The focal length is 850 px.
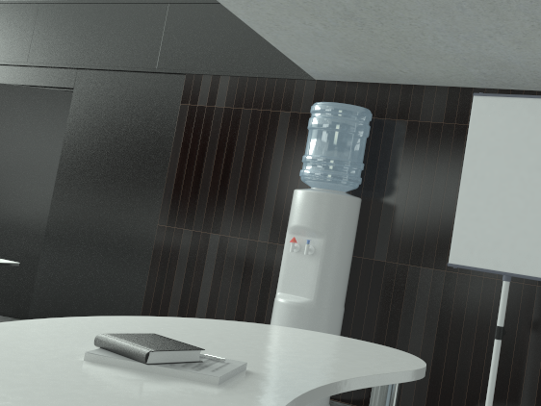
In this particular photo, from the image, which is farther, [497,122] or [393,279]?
[393,279]

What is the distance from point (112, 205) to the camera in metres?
6.37

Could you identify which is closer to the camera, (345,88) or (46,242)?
(345,88)

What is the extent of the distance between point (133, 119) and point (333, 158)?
200 centimetres

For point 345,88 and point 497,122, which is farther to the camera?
point 345,88

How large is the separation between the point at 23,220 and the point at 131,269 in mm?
1152

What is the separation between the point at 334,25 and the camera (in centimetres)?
454

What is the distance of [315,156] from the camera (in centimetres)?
501

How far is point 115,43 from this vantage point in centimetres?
652

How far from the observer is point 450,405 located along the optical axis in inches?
195

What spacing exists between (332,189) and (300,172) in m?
0.22

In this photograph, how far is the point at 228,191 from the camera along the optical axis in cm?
584

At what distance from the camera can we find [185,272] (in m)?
5.96

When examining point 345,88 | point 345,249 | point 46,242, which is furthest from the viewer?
point 46,242

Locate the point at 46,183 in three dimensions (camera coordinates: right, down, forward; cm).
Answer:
(-175, -16, 678)

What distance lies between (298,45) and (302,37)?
0.54ft

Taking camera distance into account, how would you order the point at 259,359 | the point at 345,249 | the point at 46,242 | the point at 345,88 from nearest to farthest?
the point at 259,359 < the point at 345,249 < the point at 345,88 < the point at 46,242

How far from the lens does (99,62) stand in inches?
259

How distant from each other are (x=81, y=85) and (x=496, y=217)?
3588 mm

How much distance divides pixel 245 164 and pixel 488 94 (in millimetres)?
1847

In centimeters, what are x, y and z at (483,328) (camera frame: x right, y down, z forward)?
(122, 71, 488)

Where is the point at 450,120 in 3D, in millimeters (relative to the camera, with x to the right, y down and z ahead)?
(1087, -495, 5080)
